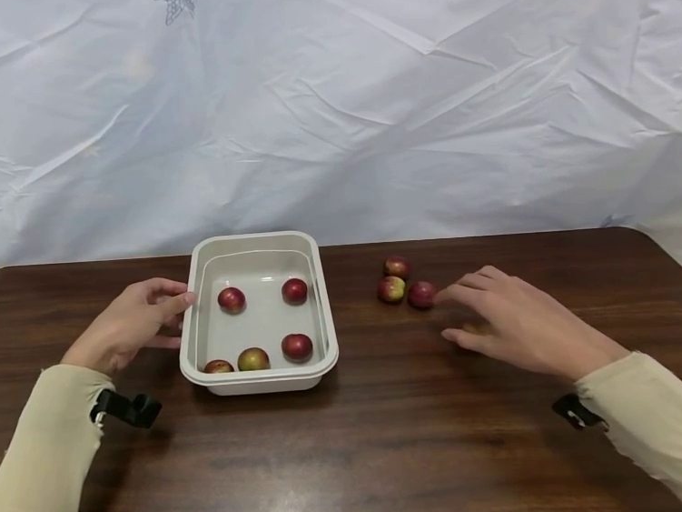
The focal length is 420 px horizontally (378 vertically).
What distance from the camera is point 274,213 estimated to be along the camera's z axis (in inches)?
22.33

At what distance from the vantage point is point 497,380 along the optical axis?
50.8 cm

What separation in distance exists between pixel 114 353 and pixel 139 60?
30.6cm

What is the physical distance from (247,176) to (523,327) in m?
0.344

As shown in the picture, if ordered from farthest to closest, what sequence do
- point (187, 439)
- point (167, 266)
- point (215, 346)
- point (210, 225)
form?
point (167, 266)
point (210, 225)
point (215, 346)
point (187, 439)

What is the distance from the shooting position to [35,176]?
440 mm

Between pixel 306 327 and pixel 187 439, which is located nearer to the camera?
pixel 187 439

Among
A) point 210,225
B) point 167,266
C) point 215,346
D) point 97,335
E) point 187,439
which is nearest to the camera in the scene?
point 97,335

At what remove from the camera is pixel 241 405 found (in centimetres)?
46.2

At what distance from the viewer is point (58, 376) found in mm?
327

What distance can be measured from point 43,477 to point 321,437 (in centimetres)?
25.3

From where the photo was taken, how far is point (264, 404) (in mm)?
468

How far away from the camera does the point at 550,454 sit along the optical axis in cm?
45.7

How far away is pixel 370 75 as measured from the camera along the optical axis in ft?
1.352

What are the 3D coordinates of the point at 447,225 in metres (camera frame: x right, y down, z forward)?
(0.154, -0.052, 0.655)

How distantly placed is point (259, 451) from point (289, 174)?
1.116 ft

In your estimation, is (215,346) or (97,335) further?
(215,346)

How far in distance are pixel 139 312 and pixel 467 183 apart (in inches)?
17.21

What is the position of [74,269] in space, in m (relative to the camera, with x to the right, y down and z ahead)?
(-0.434, 0.026, 0.631)

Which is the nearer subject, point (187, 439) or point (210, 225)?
point (187, 439)

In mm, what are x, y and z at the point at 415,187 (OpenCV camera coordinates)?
(97, -102, 577)

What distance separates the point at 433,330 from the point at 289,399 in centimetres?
20.4

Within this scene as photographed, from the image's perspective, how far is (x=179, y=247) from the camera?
0.602 meters
